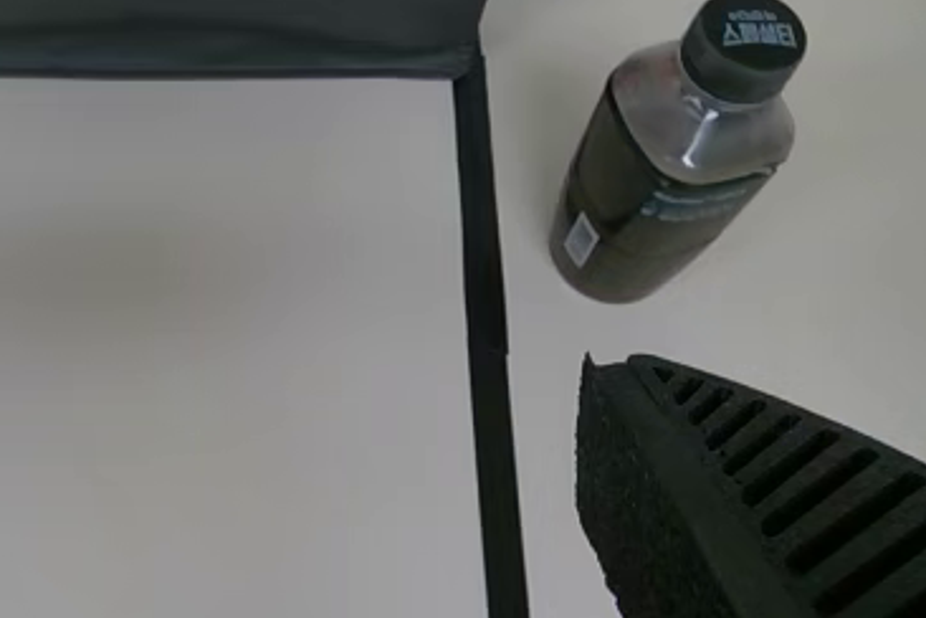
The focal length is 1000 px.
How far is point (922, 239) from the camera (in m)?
0.511
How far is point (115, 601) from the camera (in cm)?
41.6
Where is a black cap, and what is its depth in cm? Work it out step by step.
Location: (747, 34)
Endpoints: (693, 21), (792, 71)
Size in the image = sqrt((792 - 693)**2 + (71 - 21)**2) = 111 px
Real size ~ 3.8 cm
Distance from the camera = focal length * real size / size in the image = 1000 * 3.8 / 111 = 34.2 cm
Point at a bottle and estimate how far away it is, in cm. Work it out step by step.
Location: (689, 127)
Endpoints: (610, 82), (743, 203)
Size in the image = sqrt((743 - 610)**2 + (203 - 82)**2) = 180 px
Real size ~ 7.2 cm
Distance from the camera = focal length * real size / size in the image = 1000 * 7.2 / 180 = 40.0 cm
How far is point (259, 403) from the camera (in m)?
0.456
